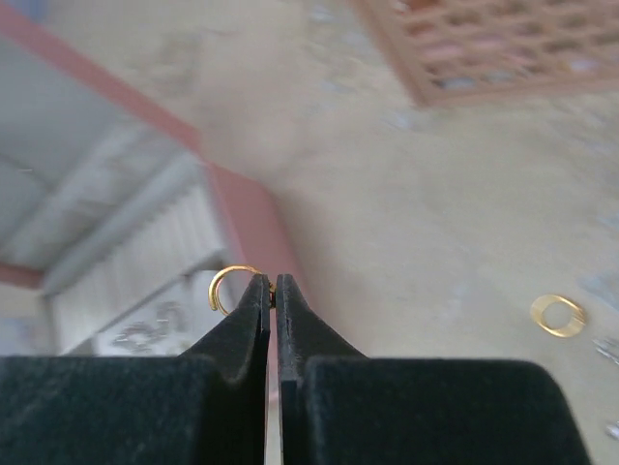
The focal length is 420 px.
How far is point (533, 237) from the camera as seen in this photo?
264 millimetres

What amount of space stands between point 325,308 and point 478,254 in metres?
0.115

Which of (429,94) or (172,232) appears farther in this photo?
(172,232)

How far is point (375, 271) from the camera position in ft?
1.013

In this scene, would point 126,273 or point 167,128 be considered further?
point 126,273

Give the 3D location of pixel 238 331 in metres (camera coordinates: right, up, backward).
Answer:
(-0.016, -0.022, -0.090)

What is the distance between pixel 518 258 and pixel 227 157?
0.260 m

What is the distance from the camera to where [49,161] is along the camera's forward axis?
28.8 centimetres

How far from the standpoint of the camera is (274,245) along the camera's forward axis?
0.322 meters

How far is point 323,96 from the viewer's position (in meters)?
0.356

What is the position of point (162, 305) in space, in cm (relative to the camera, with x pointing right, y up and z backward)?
(-10.9, -5.4, -30.4)

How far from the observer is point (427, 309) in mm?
287

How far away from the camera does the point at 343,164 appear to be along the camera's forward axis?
1.102ft

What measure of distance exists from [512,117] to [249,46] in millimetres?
252

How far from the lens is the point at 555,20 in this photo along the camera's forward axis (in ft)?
0.684

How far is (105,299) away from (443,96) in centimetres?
31.1

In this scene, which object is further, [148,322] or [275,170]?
[275,170]

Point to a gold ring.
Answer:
[225, 279]
